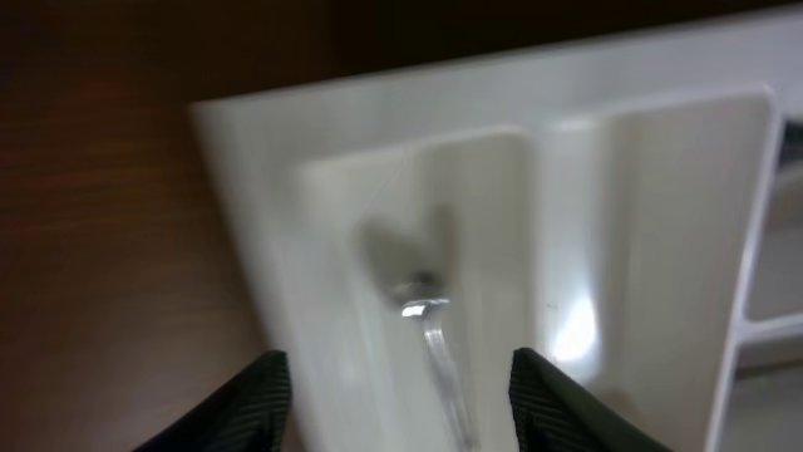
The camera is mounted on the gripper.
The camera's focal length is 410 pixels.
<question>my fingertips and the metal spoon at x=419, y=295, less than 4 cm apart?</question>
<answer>nope</answer>
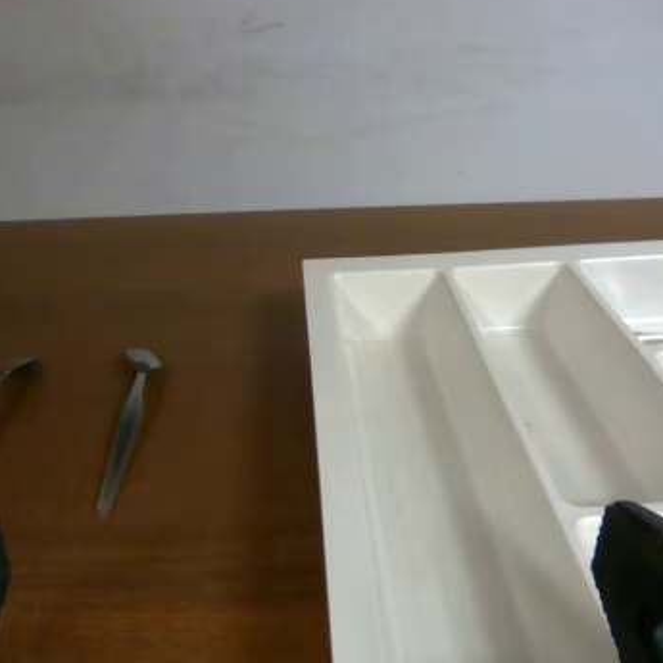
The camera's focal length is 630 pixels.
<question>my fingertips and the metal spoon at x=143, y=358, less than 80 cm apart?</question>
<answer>yep</answer>
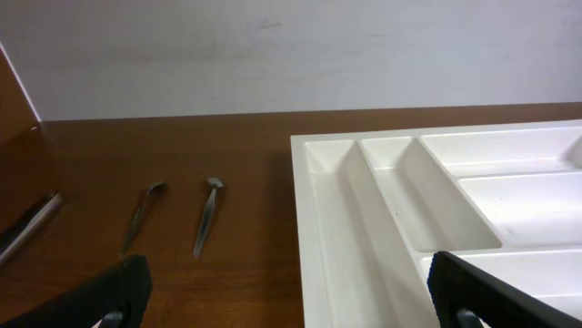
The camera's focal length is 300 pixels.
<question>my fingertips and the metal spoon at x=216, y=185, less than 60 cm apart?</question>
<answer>yep</answer>
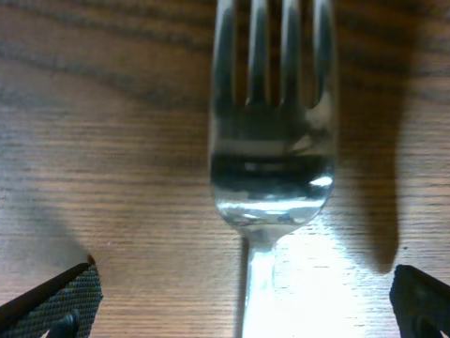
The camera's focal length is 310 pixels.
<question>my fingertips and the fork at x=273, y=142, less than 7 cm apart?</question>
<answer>yep</answer>
